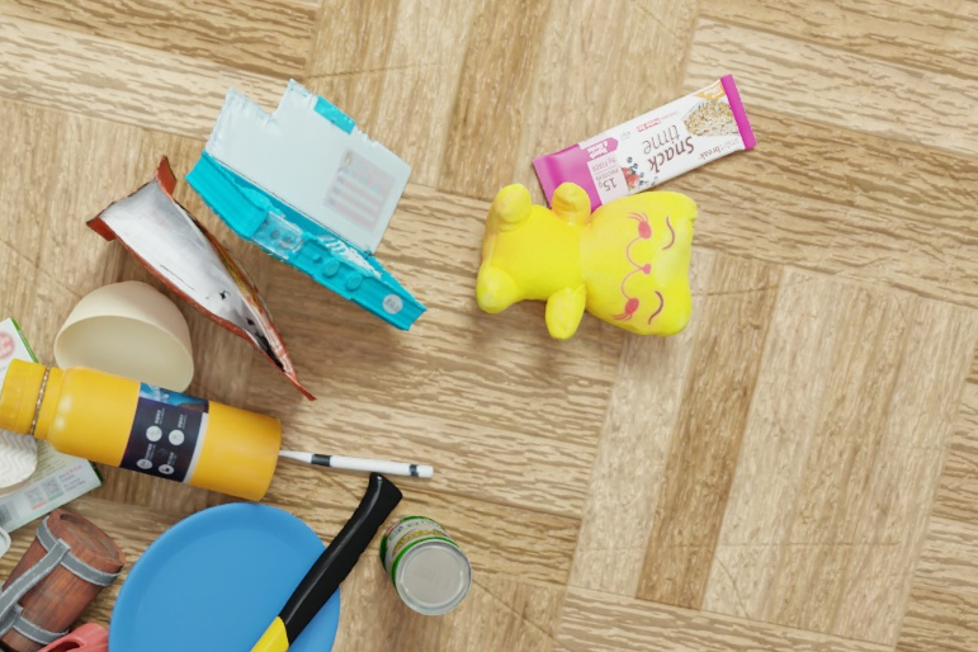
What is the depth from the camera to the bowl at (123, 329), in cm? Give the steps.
Opposite edges: (53, 346), (192, 346)
True span across the line of sight ≈ 12.0 cm
Apparent span = 192 − 53 = 139 px
Focal length ≈ 1160 px
Depth = focal length × true span ÷ apparent span = 1160 × 12.0 ÷ 139 = 100.1 cm
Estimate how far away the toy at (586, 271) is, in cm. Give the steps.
Opposite edges: (481, 261), (691, 261)
True span across the line of sight ≈ 18.5 cm
Apparent span = 691 − 481 = 210 px
Depth = focal length × true span ÷ apparent span = 1160 × 18.5 ÷ 210 = 102.2 cm
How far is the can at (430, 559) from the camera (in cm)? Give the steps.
Opposite edges: (393, 525), (457, 606)
True span across the line of sight ≈ 9.1 cm
Apparent span = √((457 − 393)² + (606 − 525)²) = 103 px
Depth = focal length × true span ÷ apparent span = 1160 × 9.1 ÷ 103 = 102.5 cm
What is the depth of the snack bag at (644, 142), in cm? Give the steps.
Opposite edges: (542, 190), (745, 110)
True span across the line of sight ≈ 19.7 cm
Apparent span = √((745 − 542)² + (190 − 110)²) = 218 px
Depth = focal length × true span ÷ apparent span = 1160 × 19.7 ÷ 218 = 104.8 cm
